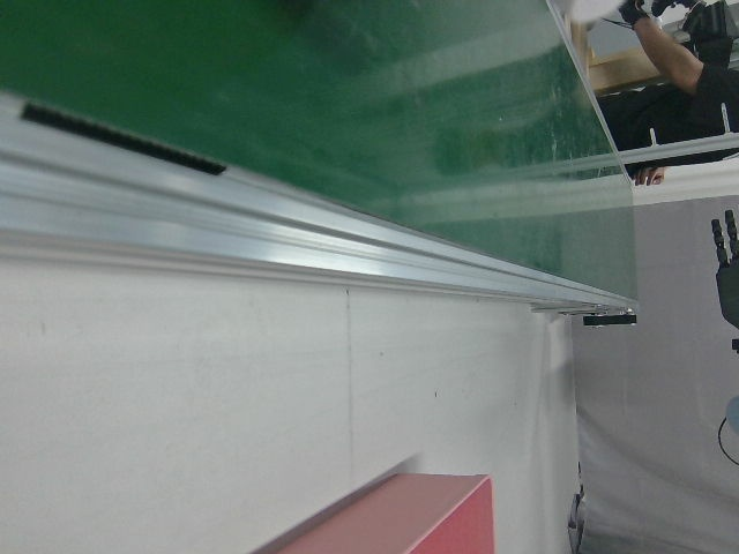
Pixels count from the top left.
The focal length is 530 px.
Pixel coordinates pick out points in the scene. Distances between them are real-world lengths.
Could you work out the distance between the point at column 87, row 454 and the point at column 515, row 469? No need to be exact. Just about 87 cm.
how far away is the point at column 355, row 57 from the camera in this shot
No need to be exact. Around 17 cm.
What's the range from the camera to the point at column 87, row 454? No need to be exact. Maybe 30 cm.
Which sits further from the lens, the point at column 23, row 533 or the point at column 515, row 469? The farther one is the point at column 515, row 469.
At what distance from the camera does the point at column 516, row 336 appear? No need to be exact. 105 cm, roughly.
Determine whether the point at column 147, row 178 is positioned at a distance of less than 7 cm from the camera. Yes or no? no
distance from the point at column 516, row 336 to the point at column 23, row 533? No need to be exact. Close to 91 cm.
